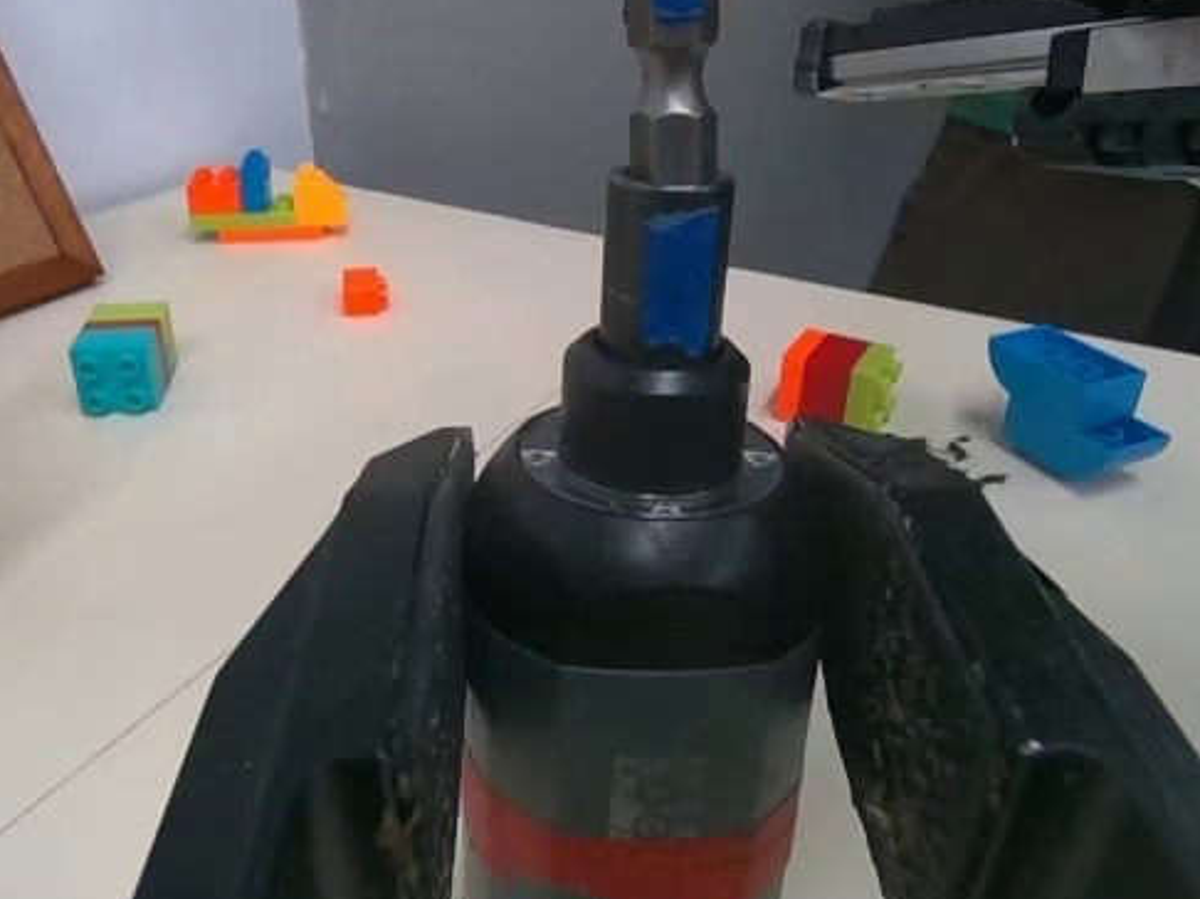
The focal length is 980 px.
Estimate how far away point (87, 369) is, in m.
0.399
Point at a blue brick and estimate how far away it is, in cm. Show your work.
Position in the image: (119, 369)
Edge pixels: (76, 372), (164, 367)
Size in pixels = √((164 − 76)² + (372 − 367)²) = 88 px
True size ≈ 3.4 cm
Depth = focal length × true size / size in pixels = 980 × 3.4 / 88 = 37.9 cm
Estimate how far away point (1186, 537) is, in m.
0.329
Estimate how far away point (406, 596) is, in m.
0.068
